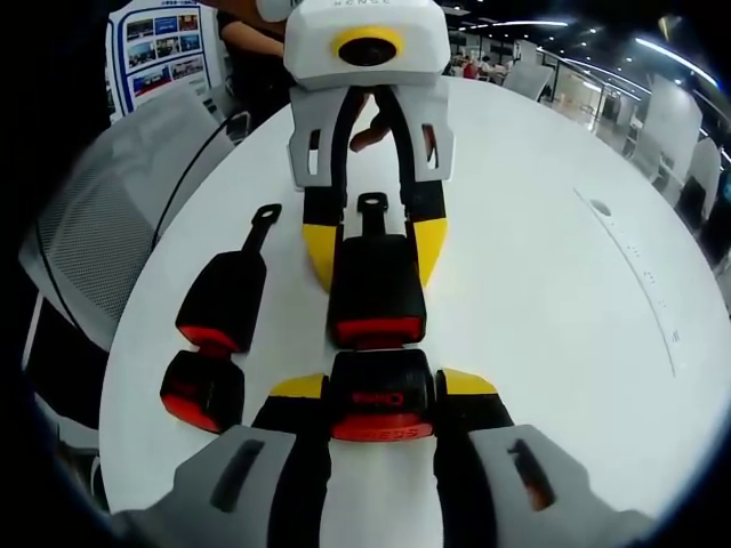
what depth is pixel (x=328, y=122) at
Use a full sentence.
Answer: The z-distance from the camera to pixel (x=328, y=122) is 11.3cm.
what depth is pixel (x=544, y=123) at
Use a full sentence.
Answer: The z-distance from the camera to pixel (x=544, y=123) is 43.4cm.
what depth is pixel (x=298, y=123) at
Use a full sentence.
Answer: The z-distance from the camera to pixel (x=298, y=123) is 11.3cm.
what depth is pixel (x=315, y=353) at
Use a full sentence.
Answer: The z-distance from the camera to pixel (x=315, y=353) is 13.7cm.
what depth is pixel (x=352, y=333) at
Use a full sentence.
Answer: The z-distance from the camera to pixel (x=352, y=333) is 12.4cm.
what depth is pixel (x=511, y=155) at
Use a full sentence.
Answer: The z-distance from the camera to pixel (x=511, y=155) is 30.9cm.
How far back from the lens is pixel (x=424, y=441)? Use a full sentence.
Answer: The estimated depth of pixel (x=424, y=441) from the camera is 10.1cm.
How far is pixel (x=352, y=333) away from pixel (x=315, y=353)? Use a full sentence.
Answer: Measured point to point, pixel (x=352, y=333) and pixel (x=315, y=353) are 3.2cm apart.
